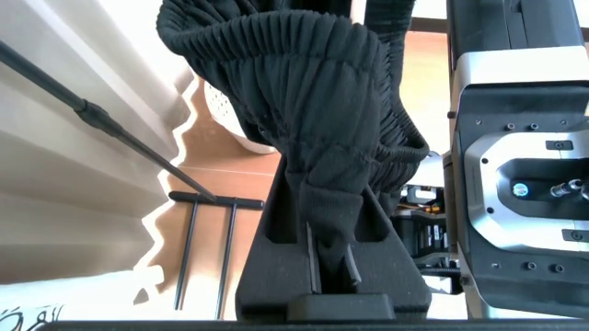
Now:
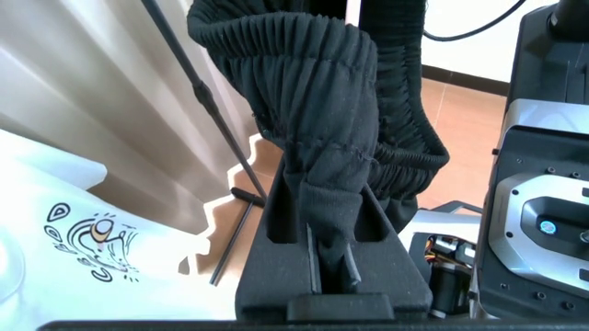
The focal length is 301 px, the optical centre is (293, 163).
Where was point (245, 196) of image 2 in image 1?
[186, 197]
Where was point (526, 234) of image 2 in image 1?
[505, 205]
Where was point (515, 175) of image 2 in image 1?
[479, 139]
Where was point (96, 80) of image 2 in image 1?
out of view
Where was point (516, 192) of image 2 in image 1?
[486, 160]
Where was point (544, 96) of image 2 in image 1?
[489, 44]
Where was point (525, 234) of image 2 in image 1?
[504, 206]
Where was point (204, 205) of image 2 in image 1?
[143, 220]
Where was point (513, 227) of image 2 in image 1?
[491, 201]
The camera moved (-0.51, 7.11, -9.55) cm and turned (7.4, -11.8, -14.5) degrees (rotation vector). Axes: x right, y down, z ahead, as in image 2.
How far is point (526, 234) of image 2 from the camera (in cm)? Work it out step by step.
In image 1: (505, 205)
Lens distortion: small
Corrected for the turn = (505, 205) rotated by (-7.4, 11.8, 14.5) degrees = (599, 332)
Shift in y = 332 - 234 = 98 px
Pixels from centre = 332 - 163 = 169 px
Depth = (focal length * move down - pixels from centre * move ahead) / shift = (301 * 7.11 - 169 * (-9.55)) / 98 = (2140.11 - (-1613.95)) / 98 = 3754.06 / 98 = 38.3 cm
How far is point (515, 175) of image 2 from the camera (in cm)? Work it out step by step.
In image 1: (479, 139)
Lens distortion: small
Corrected for the turn = (479, 139) rotated by (-7.4, 11.8, 14.5) degrees = (575, 242)
Shift in y = 242 - 175 = 67 px
Pixels from centre = 242 - 163 = 79 px
Depth = (focal length * move down - pixels from centre * move ahead) / shift = (301 * 7.11 - 79 * (-9.55)) / 67 = (2140.11 - (-754.45)) / 67 = 2894.56 / 67 = 43.2 cm
